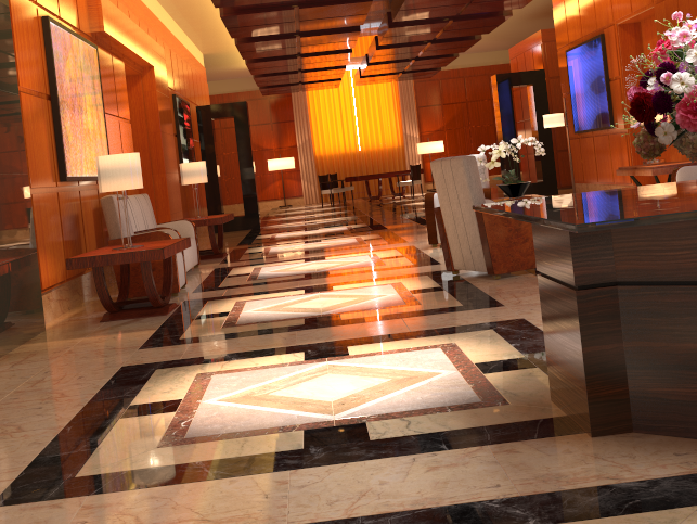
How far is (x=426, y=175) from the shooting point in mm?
30369

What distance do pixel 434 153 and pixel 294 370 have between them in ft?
85.2

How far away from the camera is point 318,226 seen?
17.3 m

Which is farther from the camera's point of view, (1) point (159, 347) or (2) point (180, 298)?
(2) point (180, 298)

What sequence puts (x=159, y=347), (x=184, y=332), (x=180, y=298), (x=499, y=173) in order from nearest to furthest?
(x=159, y=347)
(x=184, y=332)
(x=180, y=298)
(x=499, y=173)

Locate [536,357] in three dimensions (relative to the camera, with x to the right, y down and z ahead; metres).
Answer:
(0.87, 0.44, 4.49)

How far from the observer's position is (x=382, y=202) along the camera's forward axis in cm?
2505

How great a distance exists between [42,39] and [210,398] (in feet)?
16.4

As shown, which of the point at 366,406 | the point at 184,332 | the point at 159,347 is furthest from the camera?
the point at 184,332

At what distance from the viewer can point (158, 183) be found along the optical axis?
13.8m

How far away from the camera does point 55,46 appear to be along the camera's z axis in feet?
27.7

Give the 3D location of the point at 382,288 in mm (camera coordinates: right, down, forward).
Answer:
(265, 201, 7622)

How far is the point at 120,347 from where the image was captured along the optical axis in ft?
20.1

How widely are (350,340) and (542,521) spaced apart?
2.98 m

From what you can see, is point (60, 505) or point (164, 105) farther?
point (164, 105)

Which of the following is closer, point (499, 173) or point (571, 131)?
point (571, 131)

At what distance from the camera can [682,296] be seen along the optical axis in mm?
3018

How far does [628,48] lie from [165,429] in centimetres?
1172

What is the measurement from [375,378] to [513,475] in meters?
1.57

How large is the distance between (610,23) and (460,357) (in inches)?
424

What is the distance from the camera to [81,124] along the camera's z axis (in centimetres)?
917

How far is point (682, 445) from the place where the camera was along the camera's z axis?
119 inches

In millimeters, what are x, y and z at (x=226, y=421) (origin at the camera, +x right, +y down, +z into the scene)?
(-496, 642, 3969)
